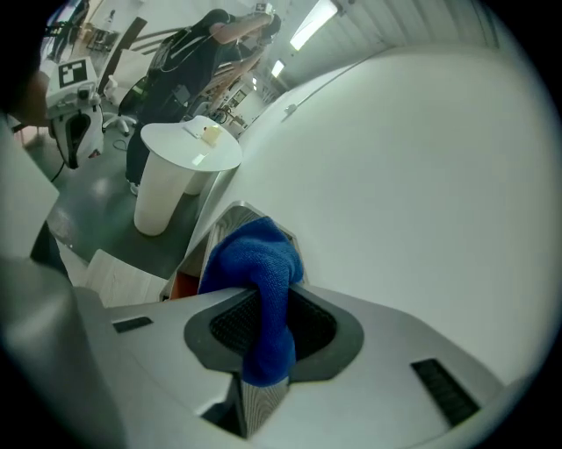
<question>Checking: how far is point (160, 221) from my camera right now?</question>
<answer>about 74.2 centimeters</answer>
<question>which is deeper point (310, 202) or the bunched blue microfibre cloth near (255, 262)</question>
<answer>point (310, 202)</answer>
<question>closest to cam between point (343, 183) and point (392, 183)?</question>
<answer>point (392, 183)</answer>
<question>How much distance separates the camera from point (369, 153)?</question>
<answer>about 21.5 centimeters</answer>
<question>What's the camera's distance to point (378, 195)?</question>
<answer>about 17.3 centimeters</answer>
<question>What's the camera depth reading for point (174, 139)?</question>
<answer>about 51.4 centimeters</answer>
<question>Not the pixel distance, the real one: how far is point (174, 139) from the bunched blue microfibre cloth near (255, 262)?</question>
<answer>about 80.2 centimeters</answer>
